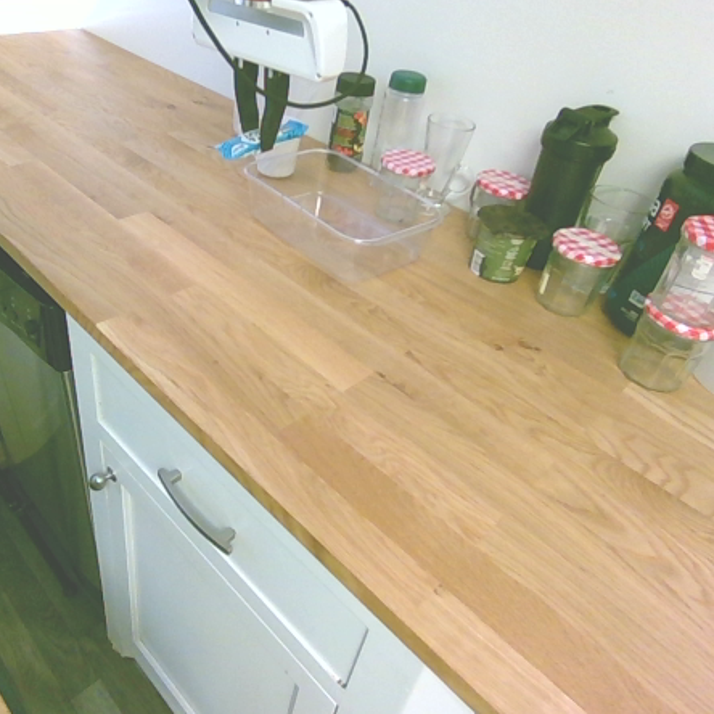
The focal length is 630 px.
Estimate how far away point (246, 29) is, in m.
0.654
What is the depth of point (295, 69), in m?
0.633
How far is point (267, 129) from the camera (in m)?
0.704
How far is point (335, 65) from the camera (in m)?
0.616
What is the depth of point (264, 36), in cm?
64.1
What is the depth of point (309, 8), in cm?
58.2
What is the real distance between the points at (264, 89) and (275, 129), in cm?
4.9
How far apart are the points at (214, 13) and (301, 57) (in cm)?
12.8
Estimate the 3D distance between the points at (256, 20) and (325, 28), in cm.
9.3
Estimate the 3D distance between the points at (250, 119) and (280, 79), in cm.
7.1
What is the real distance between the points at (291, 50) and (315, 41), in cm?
3.8
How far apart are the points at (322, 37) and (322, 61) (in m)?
0.022
